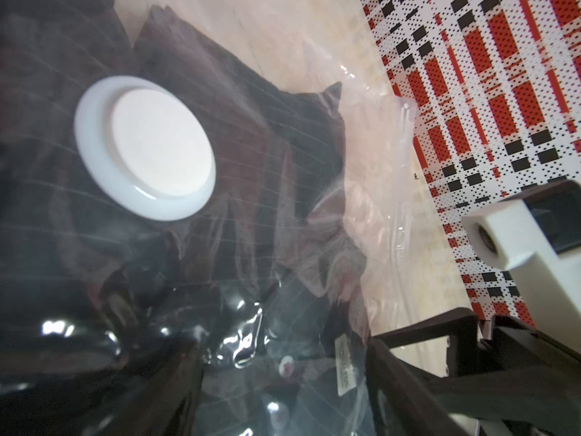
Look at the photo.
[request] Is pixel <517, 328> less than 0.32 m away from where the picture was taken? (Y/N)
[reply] Y
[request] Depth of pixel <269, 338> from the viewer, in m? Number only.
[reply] 0.125
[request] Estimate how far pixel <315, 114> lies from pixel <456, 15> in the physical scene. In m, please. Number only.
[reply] 0.445
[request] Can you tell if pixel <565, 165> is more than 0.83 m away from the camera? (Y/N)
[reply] N
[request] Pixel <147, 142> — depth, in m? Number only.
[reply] 0.084
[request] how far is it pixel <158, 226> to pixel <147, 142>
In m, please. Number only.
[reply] 0.029
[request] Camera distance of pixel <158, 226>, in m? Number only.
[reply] 0.091
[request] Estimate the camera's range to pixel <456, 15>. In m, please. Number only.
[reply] 0.443
